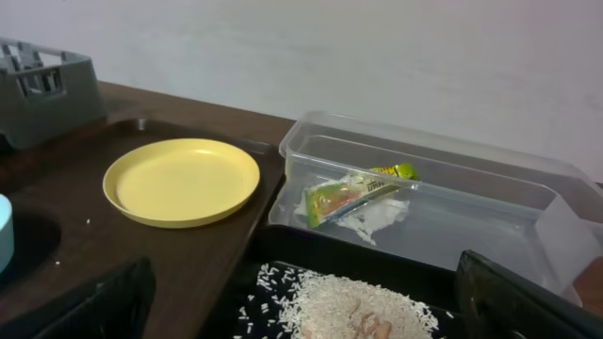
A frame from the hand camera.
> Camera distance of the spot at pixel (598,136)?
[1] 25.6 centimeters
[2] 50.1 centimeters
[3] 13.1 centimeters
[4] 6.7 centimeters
2
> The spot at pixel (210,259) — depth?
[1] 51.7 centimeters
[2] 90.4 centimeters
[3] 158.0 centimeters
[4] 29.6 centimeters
4
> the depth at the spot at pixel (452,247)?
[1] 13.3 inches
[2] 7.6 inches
1
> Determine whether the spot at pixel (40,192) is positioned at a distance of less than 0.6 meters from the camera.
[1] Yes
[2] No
1
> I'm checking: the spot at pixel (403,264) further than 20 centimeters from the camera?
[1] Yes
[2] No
1
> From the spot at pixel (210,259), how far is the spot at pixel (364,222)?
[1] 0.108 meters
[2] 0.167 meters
2
